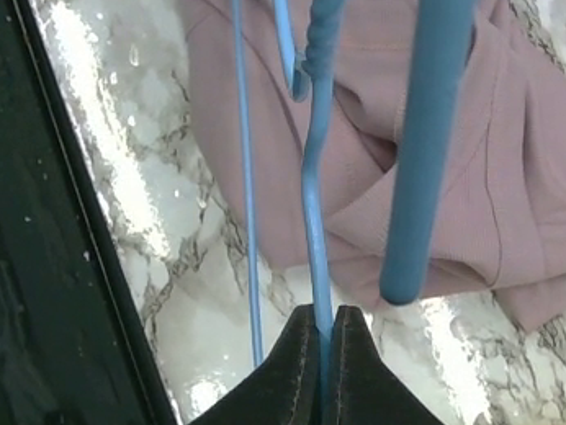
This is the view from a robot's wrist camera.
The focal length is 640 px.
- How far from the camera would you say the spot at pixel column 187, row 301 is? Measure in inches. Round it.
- 14 in
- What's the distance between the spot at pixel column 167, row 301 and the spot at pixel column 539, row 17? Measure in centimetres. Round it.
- 26 cm
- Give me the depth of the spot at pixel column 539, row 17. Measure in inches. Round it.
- 14 in
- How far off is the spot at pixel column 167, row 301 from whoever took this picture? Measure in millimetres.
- 347 mm
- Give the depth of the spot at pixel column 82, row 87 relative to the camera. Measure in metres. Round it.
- 0.36 m
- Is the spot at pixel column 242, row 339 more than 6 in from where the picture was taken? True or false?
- True
